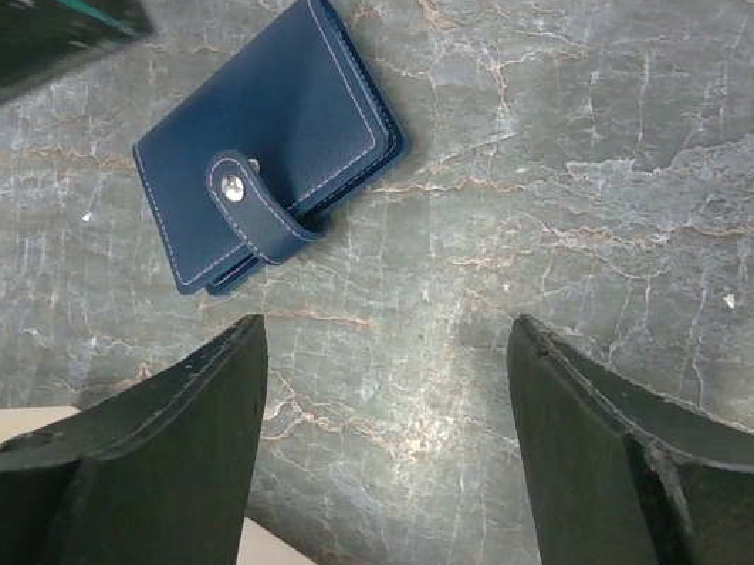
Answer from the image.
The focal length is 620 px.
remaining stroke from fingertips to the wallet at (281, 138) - 9.1 centimeters
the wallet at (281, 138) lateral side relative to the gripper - left
